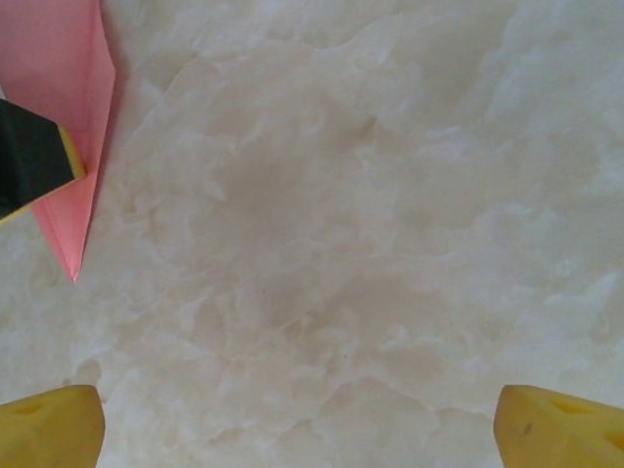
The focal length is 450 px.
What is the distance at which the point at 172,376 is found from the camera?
22.6 cm

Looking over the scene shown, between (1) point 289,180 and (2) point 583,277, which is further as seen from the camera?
(1) point 289,180

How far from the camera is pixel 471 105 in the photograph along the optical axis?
0.172 meters

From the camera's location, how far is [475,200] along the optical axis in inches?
6.51

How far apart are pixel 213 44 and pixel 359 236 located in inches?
5.88

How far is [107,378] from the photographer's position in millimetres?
251

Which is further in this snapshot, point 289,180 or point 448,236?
point 289,180

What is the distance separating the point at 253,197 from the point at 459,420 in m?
0.132

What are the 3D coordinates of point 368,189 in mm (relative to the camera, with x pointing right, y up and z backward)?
(23, 18, -188)

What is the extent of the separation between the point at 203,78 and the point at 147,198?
77mm

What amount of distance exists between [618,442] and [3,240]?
0.399 meters

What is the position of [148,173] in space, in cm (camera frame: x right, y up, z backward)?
(-9.8, 3.6, -26.4)

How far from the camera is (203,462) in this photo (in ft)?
0.677

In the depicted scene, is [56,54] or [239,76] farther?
[56,54]

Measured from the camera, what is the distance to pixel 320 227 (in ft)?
0.646

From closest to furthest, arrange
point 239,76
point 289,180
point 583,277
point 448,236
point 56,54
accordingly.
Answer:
point 583,277
point 448,236
point 289,180
point 239,76
point 56,54

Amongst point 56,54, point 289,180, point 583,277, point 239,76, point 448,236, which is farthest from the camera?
point 56,54

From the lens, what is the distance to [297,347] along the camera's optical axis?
19.2 cm

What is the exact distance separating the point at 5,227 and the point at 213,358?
0.246m

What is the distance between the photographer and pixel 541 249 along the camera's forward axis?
15.1cm

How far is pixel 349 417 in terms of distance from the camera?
0.174 m

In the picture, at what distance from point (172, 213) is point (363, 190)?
11.5 centimetres

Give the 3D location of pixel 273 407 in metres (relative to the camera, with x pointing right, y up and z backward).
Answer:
(-0.017, -0.075, -0.192)
